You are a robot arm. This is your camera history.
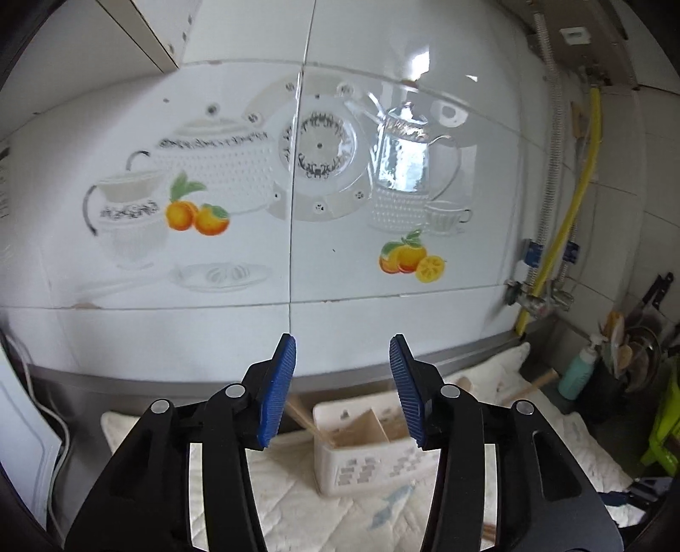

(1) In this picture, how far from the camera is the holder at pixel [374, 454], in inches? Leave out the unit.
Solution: 8.0
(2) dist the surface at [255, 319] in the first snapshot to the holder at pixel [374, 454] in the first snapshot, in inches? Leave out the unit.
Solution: 7.4
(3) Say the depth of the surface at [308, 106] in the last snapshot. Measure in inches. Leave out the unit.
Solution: 8.2
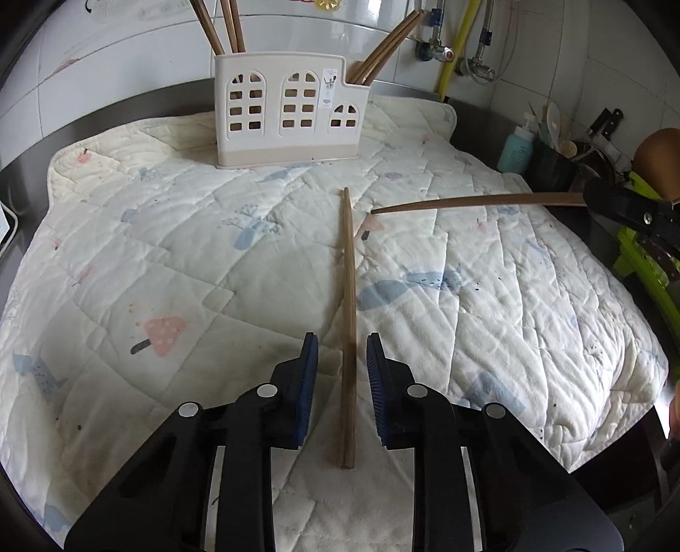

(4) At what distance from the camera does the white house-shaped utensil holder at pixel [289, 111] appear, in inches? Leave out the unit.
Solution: 10.0
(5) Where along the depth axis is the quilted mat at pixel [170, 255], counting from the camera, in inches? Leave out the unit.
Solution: 6.4
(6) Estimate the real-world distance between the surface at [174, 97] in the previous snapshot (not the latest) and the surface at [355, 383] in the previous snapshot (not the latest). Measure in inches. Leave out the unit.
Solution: 15.2
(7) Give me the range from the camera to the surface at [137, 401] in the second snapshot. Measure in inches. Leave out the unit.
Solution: 3.5
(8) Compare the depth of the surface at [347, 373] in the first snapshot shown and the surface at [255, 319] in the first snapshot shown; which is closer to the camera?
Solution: surface at [255, 319] in the first snapshot shown
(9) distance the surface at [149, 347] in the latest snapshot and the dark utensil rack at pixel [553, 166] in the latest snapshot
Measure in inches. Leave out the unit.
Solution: 25.3
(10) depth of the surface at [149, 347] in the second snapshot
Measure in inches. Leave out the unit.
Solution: 4.4
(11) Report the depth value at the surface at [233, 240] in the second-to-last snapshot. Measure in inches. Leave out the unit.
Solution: 9.2
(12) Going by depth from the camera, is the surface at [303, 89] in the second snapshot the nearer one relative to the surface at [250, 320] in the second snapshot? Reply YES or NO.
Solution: NO
